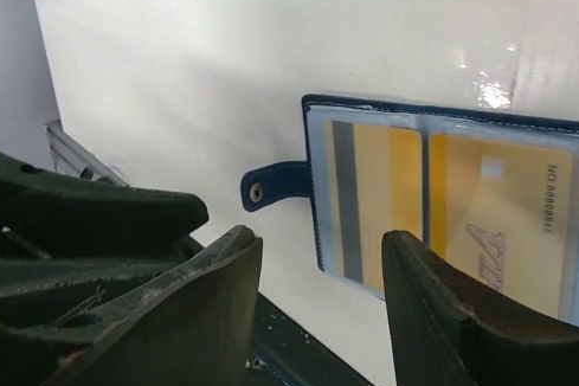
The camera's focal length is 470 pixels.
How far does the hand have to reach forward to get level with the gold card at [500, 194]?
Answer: 2.3 cm.
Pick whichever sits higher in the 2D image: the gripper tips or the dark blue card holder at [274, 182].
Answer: The dark blue card holder at [274, 182] is higher in the 2D image.
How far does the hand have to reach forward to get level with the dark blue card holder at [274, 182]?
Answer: 7.8 cm.
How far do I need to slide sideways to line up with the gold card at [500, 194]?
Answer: About 6.6 cm to the right.
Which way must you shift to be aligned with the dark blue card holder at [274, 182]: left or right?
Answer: left
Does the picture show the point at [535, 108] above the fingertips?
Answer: Yes.
